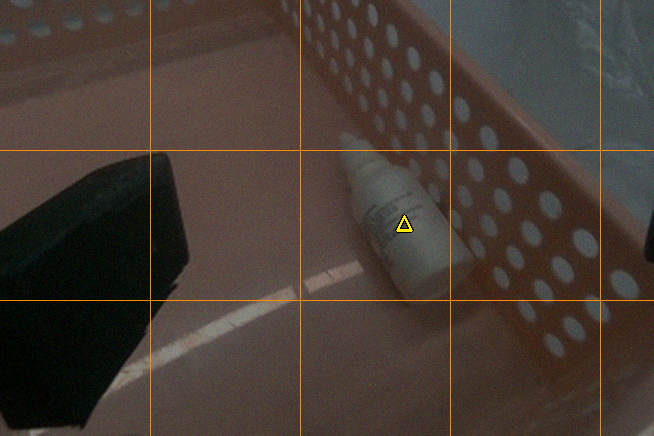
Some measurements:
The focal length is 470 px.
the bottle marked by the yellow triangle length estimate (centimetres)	8.1
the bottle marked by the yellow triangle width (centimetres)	2.9
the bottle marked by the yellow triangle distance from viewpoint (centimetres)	17.7
